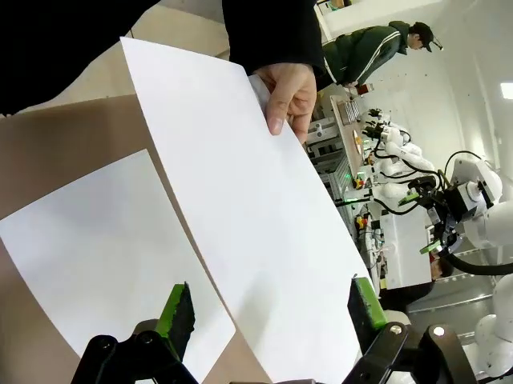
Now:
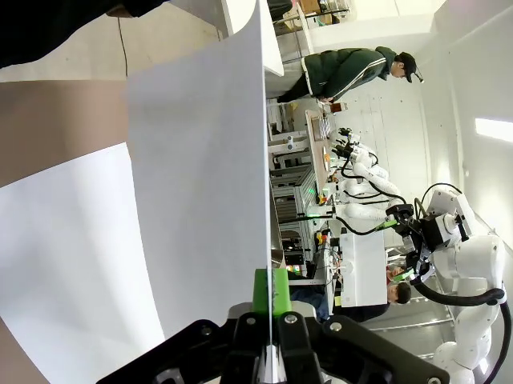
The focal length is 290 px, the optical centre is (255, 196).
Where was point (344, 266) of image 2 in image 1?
[386, 247]
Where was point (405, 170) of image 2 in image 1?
[439, 144]
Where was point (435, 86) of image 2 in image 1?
[457, 56]
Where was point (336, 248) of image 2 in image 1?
[378, 231]
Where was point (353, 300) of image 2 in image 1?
[398, 281]
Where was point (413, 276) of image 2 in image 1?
[440, 248]
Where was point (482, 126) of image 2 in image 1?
[508, 91]
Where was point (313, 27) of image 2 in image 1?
[327, 13]
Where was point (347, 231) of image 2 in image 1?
[387, 212]
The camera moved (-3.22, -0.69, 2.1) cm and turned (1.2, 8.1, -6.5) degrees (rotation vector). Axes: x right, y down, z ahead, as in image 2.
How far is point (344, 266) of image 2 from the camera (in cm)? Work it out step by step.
Match in image 1: (386, 247)
Lens distortion: too large to triangulate
Depth ≈ 220.1 cm
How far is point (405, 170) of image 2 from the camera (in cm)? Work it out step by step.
Match in image 1: (439, 144)
Lens distortion: too large to triangulate
Depth ≈ 413.6 cm
